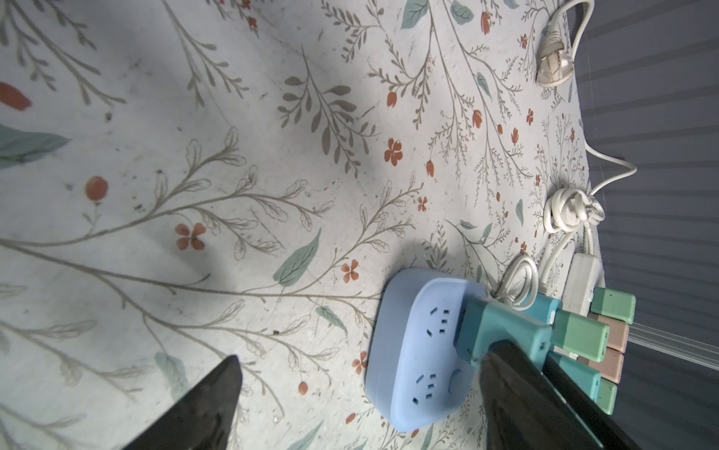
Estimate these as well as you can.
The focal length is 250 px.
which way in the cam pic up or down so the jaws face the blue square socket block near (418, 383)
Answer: down
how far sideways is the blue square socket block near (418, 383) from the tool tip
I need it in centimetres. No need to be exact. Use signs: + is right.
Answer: 4
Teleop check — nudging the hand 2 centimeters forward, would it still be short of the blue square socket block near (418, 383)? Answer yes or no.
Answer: yes
